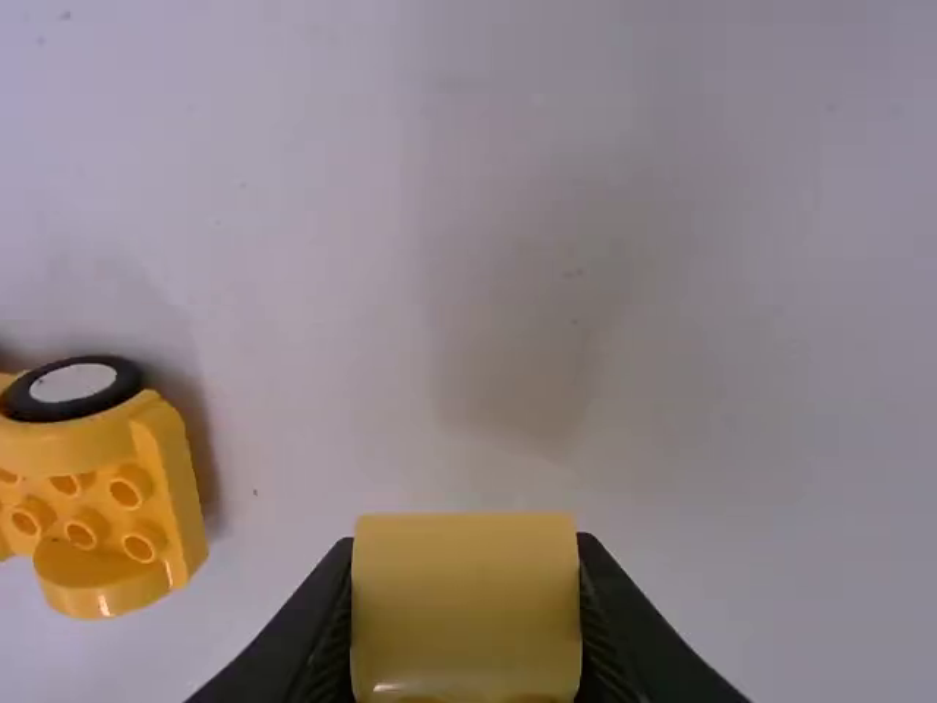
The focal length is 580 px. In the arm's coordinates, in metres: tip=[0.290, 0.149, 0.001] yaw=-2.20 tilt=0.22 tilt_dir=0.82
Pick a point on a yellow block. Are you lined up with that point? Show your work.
Yellow block: pixel (466, 607)
Spot straight below the gripper: (474, 568)
Offset right in the image ~ 0.002 m
Offset up in the image ~ 0.009 m (measured in the arm's xy plane; from this camera angle, the point appears below the landing spot)
Image right, in the arm's axes = (cos(yaw), sin(yaw)) = (cos(-2.20), sin(-2.20)) = (-0.589, -0.808)
Image up, in the arm's axes = (-sin(yaw), cos(yaw)) = (0.808, -0.589)
Move = offset right * image right + offset up * image up = 0.002 * (-0.589, -0.808) + 0.009 * (0.808, -0.589) = (0.006, -0.007) m
Target = tip + move = (0.290, 0.149) + (0.006, -0.007) = (0.296, 0.142) m
Distance to move = sqrt(0.006**2 + (-0.007)**2) = 0.009 m
Lined up (within 0.02 m)? 0.009 < 0.02, so yes
